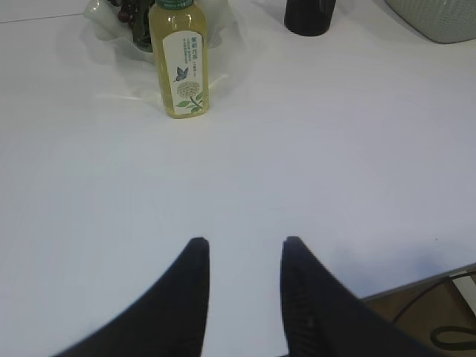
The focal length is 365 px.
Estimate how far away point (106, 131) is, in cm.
47.3
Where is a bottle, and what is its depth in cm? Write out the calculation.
Position in the image: (179, 66)
Opposite edges: (155, 61), (207, 54)
Apparent size = √((207 - 155)² + (61 - 54)²) = 52 px
True size ≈ 6.0 cm
Depth = focal length · true size / apparent size = 365 · 6.0 / 52 = 42.1 cm
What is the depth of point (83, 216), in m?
0.397
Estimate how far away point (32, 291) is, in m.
0.347
